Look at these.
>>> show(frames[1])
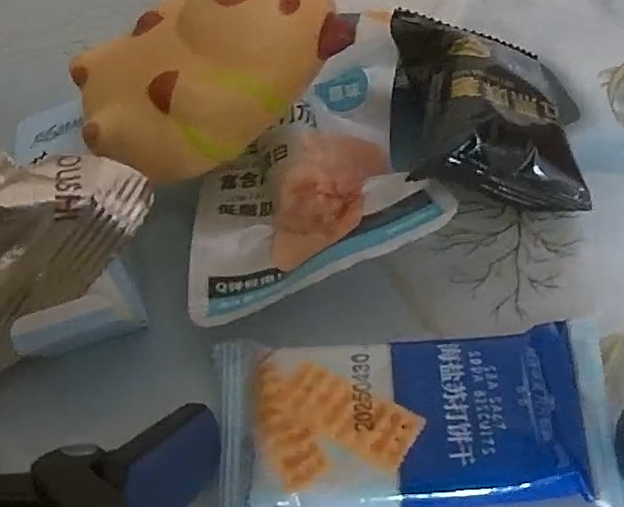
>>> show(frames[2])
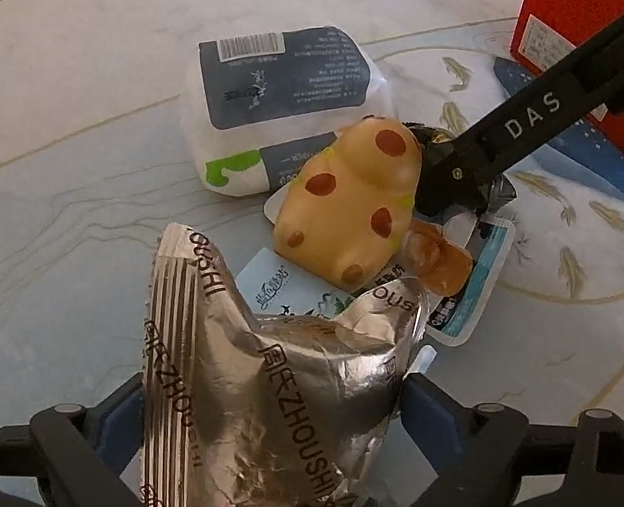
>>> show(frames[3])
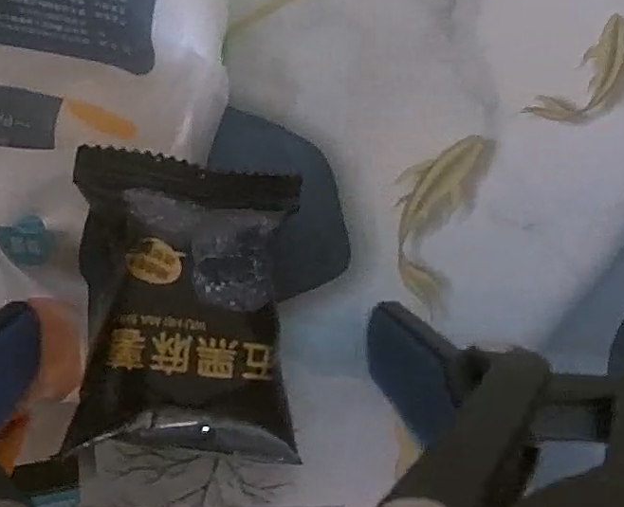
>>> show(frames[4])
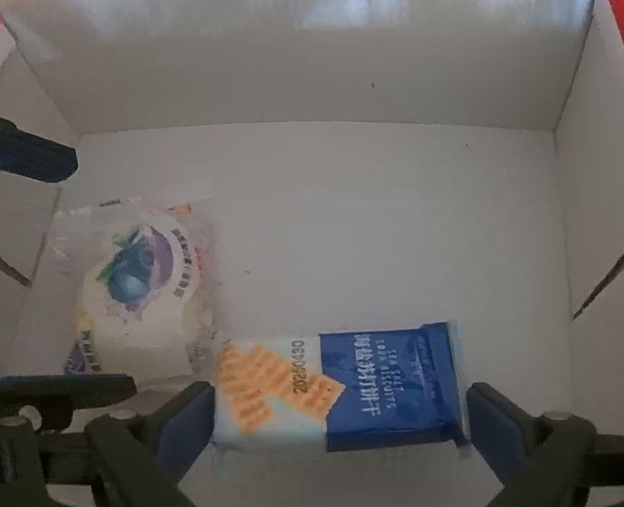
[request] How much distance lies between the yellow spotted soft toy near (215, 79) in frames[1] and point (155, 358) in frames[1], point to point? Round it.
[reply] 7 cm
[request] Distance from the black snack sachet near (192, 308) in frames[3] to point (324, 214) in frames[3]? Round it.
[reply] 5 cm
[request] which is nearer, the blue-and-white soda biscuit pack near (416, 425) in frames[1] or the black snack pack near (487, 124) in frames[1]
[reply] the blue-and-white soda biscuit pack
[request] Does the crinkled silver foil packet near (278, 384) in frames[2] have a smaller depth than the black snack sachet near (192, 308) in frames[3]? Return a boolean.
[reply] true
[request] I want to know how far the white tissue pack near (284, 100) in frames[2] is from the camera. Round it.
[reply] 24 cm
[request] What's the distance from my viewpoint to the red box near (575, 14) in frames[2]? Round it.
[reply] 31 cm
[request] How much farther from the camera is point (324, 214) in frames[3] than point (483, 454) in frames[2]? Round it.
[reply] 11 cm
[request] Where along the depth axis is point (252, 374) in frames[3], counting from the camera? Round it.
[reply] 15 cm
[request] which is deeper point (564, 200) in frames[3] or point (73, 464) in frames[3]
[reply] point (564, 200) in frames[3]
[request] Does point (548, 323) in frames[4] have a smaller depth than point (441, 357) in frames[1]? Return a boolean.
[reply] false
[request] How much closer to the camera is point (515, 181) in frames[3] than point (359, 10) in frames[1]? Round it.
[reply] 4 cm
